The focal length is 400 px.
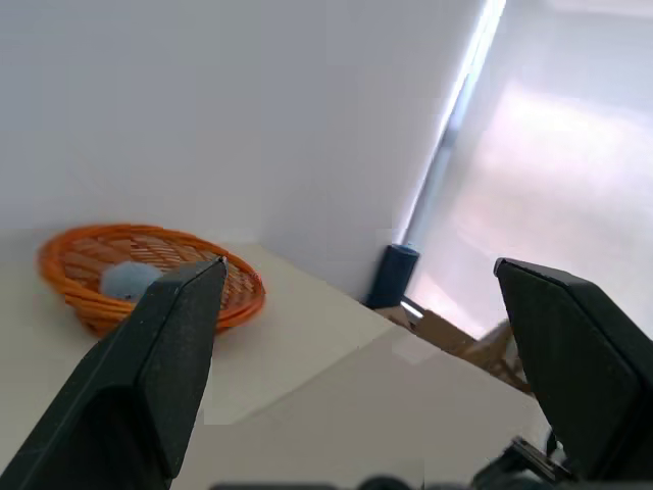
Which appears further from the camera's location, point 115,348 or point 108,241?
point 108,241

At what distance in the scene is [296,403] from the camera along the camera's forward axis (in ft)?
1.583

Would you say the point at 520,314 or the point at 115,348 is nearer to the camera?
the point at 115,348

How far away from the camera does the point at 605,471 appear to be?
2.58 inches

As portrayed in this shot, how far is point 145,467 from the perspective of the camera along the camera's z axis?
0.219 feet

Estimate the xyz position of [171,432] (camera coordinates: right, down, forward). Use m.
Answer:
(-0.027, 0.032, 0.069)

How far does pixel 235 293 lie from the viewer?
0.624 m

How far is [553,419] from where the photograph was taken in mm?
79

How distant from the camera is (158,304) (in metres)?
0.072

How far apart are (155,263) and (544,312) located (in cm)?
64.5

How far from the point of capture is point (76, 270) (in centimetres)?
53.3

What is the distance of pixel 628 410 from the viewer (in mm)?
61

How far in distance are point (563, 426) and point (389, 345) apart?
0.657m

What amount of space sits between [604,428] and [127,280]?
20.69 inches

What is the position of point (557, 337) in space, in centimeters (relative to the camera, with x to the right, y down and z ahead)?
(4.4, 1.8, 7.8)

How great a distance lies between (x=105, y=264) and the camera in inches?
22.82

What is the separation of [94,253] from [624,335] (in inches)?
25.30

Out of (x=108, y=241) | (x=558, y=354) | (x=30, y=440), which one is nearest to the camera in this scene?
(x=30, y=440)

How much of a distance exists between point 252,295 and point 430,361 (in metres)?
0.335

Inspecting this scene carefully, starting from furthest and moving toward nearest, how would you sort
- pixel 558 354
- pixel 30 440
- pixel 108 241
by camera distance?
pixel 108 241 > pixel 558 354 > pixel 30 440

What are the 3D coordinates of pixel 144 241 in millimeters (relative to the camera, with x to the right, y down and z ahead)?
(-294, -4, 648)

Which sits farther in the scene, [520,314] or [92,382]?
[520,314]
